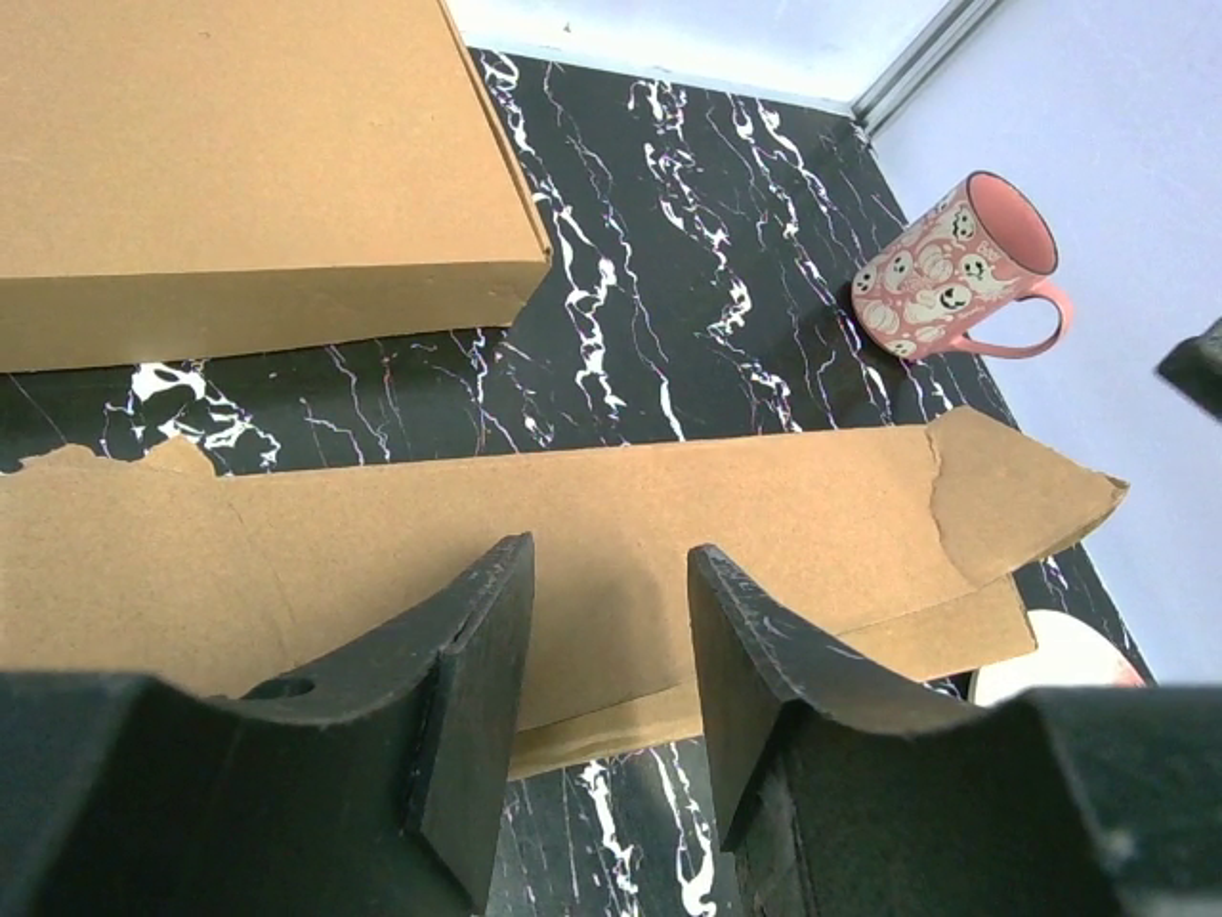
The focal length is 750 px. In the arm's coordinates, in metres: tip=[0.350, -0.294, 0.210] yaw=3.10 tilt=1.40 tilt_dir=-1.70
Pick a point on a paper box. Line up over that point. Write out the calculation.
Paper box: pixel (888, 533)
Spot straight below the gripper: (569, 587)
Gap right in the picture ≈ 0.092 m
Gap up in the picture ≈ 0.029 m
Picture right, in the arm's axes = (cos(yaw), sin(yaw)) = (cos(3.10), sin(3.10)) = (-0.999, 0.042)
Picture up, in the arm's axes = (-sin(yaw), cos(yaw)) = (-0.042, -0.999)
Move = gap right × picture right + gap up × picture up = 0.092 × (-0.999, 0.042) + 0.029 × (-0.042, -0.999) = (-0.093, -0.025) m
New position = tip + move = (0.350, -0.294) + (-0.093, -0.025) = (0.257, -0.319) m
Distance to move = √((-0.093)² + (-0.025)²) = 0.096 m
Lined up already (within 0.02 m)? 0.096 ≥ 0.02, so no
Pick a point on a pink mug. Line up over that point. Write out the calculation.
Pink mug: pixel (978, 253)
Spot straight below the gripper: (569, 587)
Gap right in the picture ≈ 0.312 m
Gap up in the picture ≈ 0.306 m
Picture right, in the arm's axes = (cos(yaw), sin(yaw)) = (cos(3.10), sin(3.10)) = (-0.999, 0.042)
Picture up, in the arm's axes = (-sin(yaw), cos(yaw)) = (-0.042, -0.999)
Move = gap right × picture right + gap up × picture up = 0.312 × (-0.999, 0.042) + 0.306 × (-0.042, -0.999) = (-0.325, -0.293) m
New position = tip + move = (0.350, -0.294) + (-0.325, -0.293) = (0.025, -0.587) m
Distance to move = √((-0.325)² + (-0.293)²) = 0.438 m
Lined up already (within 0.02 m)? 0.438 ≥ 0.02, so no
